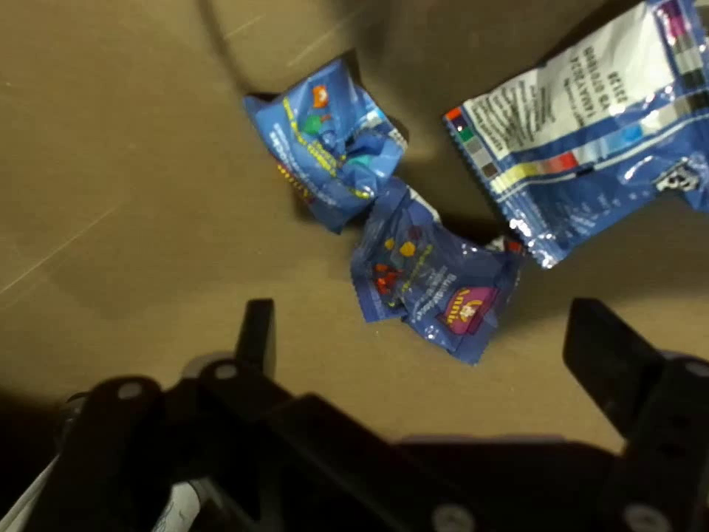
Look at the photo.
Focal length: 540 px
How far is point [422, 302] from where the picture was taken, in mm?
234 mm
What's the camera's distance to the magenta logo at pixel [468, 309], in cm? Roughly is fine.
23 cm
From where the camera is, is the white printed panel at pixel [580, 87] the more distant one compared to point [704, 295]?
no
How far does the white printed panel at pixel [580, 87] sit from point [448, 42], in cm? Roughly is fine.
5 cm
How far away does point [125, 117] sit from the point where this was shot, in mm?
252 mm
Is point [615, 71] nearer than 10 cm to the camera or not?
no
